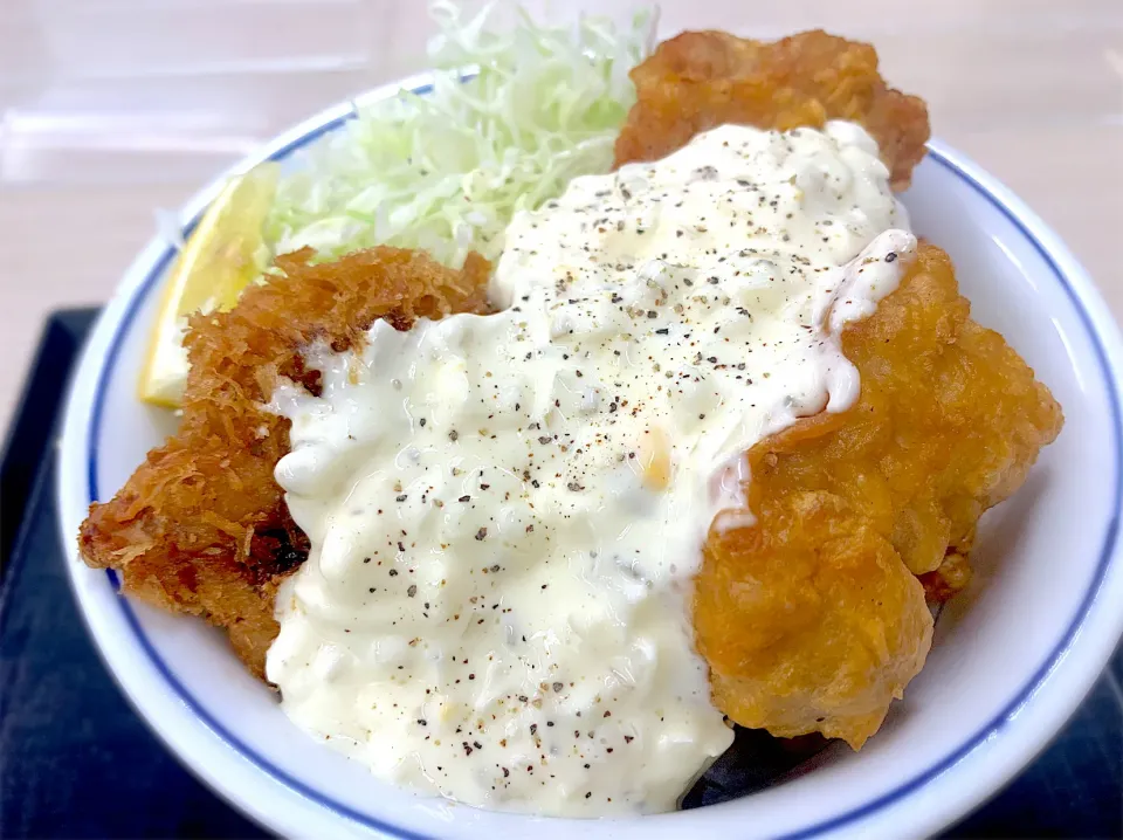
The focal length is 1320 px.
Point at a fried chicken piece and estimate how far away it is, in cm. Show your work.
Pixel: (869, 518)
Endpoints: (750, 725), (975, 325)
Span in the image = √((975 - 750)² + (725 - 325)²) = 459 px
True span ≈ 6.4 cm
Depth = focal length × true span / span in the image = 1320 × 6.4 / 459 = 18.4 cm
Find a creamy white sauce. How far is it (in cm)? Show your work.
Pixel: (572, 474)
Endpoints: (366, 764), (834, 123)
Span in the image = √((834 - 366)² + (764 - 123)²) = 794 px
True span ≈ 11.6 cm
Depth = focal length × true span / span in the image = 1320 × 11.6 / 794 = 19.3 cm
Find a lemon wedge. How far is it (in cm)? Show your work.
Pixel: (207, 277)
Endpoints: (146, 401), (268, 163)
Span in the image = √((268 - 146)² + (401 - 163)²) = 267 px
True span ≈ 4.8 cm
Depth = focal length × true span / span in the image = 1320 × 4.8 / 267 = 23.7 cm
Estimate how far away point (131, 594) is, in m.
0.20
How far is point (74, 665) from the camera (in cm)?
25.8
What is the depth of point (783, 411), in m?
0.19
